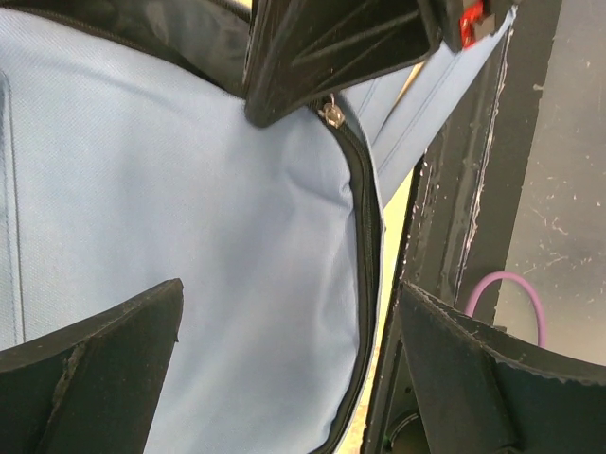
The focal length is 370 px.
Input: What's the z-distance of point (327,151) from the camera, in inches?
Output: 7.6in.
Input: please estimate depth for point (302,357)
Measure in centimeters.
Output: 20.6cm.
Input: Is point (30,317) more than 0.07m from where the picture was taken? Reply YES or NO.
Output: YES.
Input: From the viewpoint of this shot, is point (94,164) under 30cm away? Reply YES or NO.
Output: YES.
